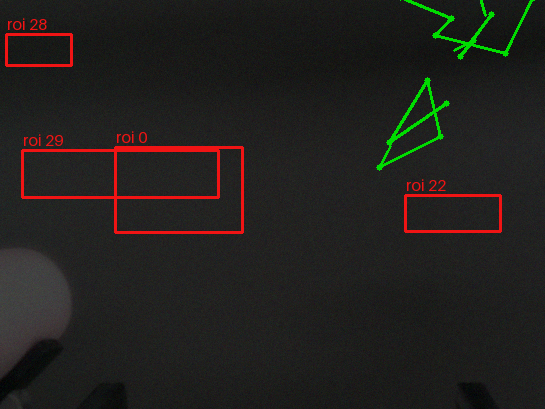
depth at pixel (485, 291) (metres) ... 0.615
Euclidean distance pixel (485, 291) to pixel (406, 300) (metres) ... 0.088
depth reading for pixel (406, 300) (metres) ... 0.629
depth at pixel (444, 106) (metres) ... 0.618
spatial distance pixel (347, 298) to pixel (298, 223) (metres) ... 0.103
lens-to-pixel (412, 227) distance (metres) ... 0.626
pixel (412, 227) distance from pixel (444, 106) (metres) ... 0.142
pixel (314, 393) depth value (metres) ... 0.649
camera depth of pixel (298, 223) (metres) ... 0.648
